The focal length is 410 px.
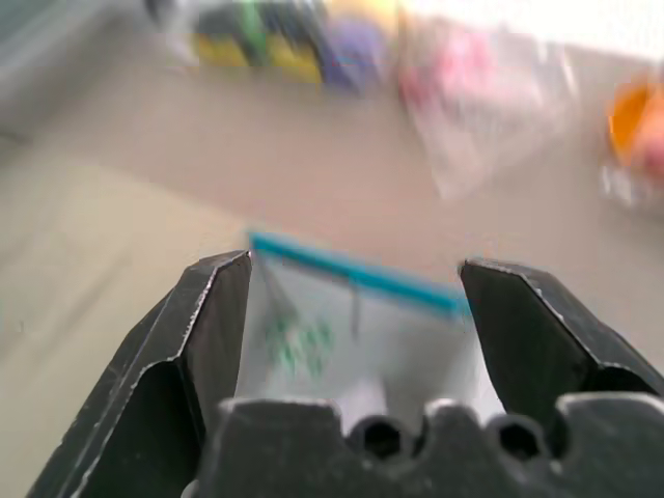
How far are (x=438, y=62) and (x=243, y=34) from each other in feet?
0.700

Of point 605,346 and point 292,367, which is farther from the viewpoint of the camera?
point 292,367

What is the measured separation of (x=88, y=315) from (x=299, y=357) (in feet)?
0.549

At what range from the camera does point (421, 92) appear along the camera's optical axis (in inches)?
15.74

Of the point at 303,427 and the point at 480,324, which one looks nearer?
the point at 303,427

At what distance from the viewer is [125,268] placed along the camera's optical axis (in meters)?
0.333

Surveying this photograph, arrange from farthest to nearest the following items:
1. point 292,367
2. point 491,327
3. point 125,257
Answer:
point 125,257
point 292,367
point 491,327

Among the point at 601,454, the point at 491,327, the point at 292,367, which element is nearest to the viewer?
the point at 601,454

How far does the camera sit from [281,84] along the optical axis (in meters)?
0.465

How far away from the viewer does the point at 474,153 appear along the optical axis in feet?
1.182

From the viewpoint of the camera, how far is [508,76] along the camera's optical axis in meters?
0.381

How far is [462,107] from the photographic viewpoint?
35.6cm

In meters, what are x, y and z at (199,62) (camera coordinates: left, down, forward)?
(0.158, -0.228, 0.502)

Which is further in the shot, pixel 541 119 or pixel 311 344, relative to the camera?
pixel 541 119

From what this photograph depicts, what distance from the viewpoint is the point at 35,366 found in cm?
28.5

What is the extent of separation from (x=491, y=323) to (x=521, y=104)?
34.6 centimetres

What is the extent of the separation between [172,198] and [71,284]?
111 mm

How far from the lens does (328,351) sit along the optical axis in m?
0.271

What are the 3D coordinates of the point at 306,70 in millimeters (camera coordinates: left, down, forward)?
(23, -193, 443)

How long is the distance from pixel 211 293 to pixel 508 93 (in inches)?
15.02

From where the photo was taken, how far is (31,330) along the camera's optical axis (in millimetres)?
302

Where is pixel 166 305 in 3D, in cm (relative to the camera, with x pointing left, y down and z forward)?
(2.6, 0.9, 6.6)

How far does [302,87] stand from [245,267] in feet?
1.347
